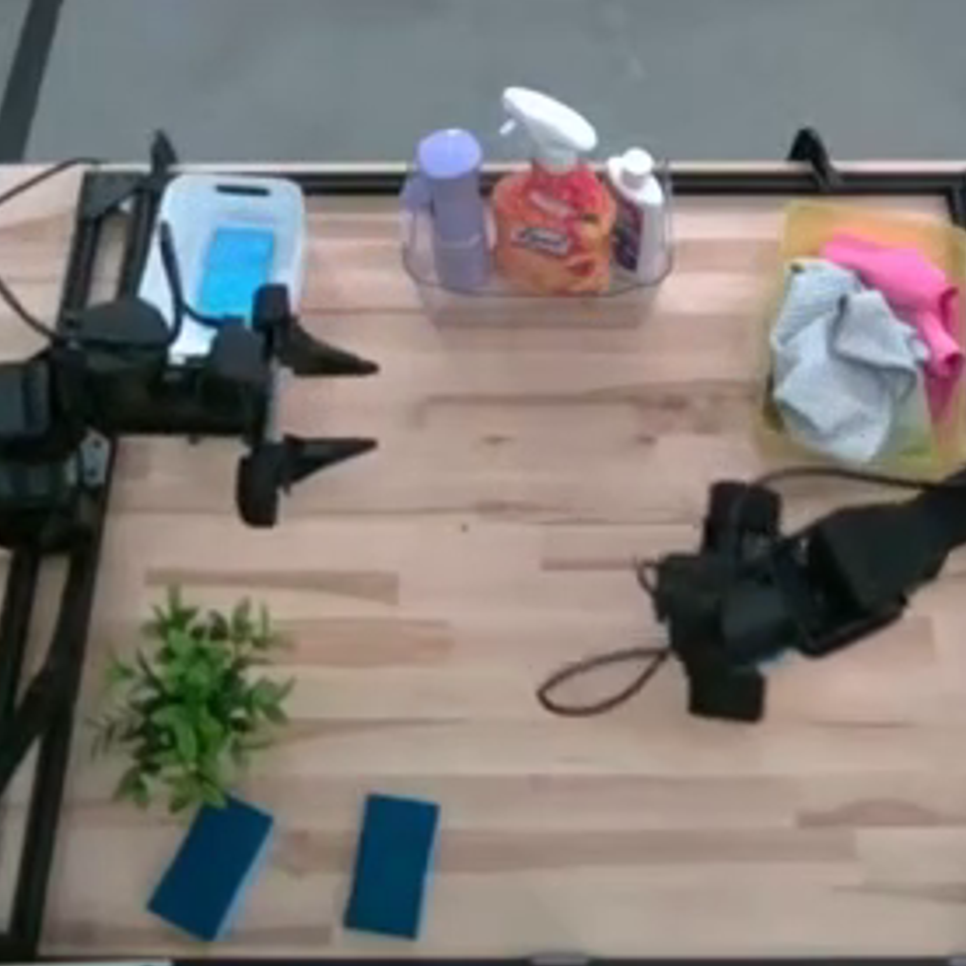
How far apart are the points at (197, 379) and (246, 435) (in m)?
0.056
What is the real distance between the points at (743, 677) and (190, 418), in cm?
46.7
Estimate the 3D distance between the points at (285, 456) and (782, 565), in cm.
36.2
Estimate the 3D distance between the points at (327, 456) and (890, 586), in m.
0.410
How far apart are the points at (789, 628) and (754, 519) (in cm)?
15.0
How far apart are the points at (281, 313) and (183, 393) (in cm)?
9.7
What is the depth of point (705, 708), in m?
0.852
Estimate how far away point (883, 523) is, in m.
0.722
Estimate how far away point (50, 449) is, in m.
0.814
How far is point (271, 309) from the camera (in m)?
0.870
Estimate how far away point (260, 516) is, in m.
0.819
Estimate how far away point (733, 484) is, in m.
0.902
